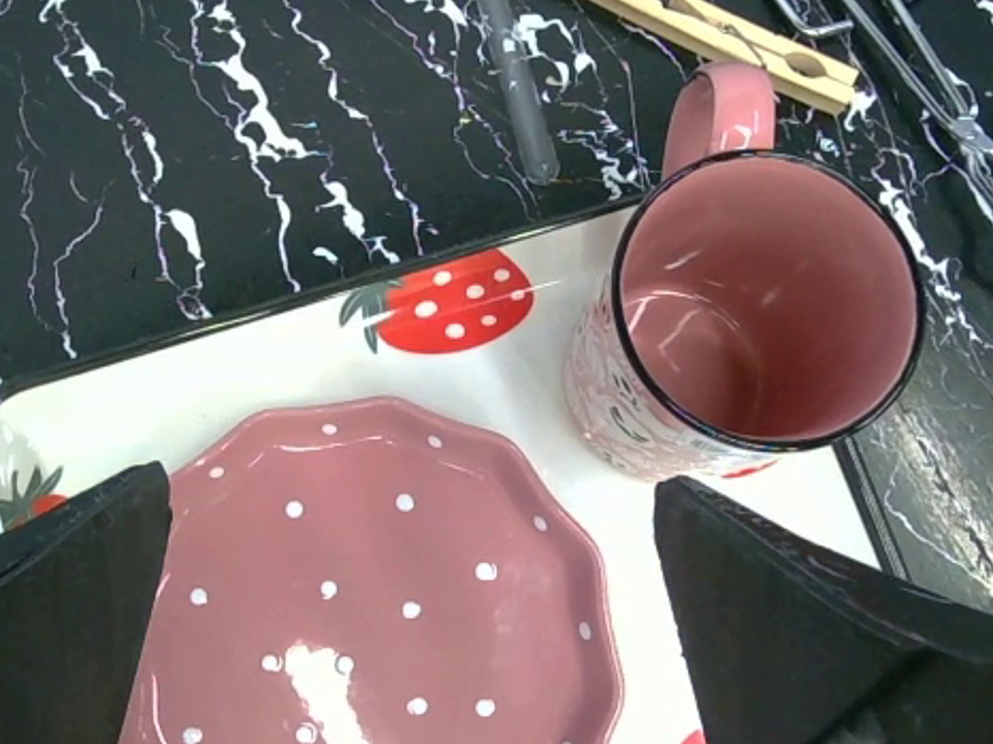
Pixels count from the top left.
(1) Would you agree or disagree with calling it a mistake to say the pink cup seen at <749, 333> is left of the gripper from the camera's view?
Solution: Agree
(2) If the gripper moved sideways into the pink cup seen at <749, 333>, which side of the gripper, left or right, would lead into the contact, as the camera sees it?
Solution: Right
